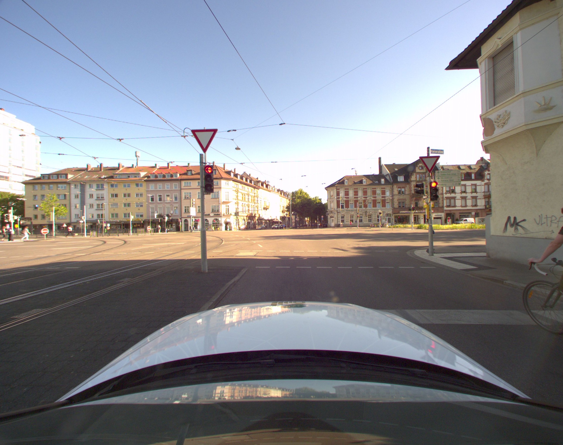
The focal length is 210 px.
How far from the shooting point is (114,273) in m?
6.27

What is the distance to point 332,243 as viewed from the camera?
46.8ft

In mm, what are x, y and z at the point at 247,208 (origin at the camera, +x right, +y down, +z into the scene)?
(-12361, -4066, 69153)

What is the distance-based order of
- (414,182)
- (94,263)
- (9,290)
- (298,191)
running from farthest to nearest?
(298,191) → (414,182) → (94,263) → (9,290)

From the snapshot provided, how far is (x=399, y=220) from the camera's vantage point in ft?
204

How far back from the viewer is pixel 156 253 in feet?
34.9

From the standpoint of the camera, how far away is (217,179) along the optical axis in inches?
2288

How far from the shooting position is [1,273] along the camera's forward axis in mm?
6686

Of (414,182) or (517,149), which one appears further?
(414,182)

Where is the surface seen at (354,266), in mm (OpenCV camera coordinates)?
(2328, 1519, 7094)

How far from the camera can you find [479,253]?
28.7ft

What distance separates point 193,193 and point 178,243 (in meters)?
46.4

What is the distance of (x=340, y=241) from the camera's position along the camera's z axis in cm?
1513

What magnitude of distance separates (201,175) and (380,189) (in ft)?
194

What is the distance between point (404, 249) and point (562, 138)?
679 cm

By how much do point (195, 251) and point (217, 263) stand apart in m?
4.03

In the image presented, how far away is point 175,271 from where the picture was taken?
630 cm

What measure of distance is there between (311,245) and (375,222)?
49.6 m

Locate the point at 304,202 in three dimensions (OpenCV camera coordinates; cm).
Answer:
(625, -585, 6784)

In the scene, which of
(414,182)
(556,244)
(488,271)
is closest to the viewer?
(556,244)

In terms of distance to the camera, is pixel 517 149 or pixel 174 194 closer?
pixel 517 149

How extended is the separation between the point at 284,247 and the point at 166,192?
5746 centimetres
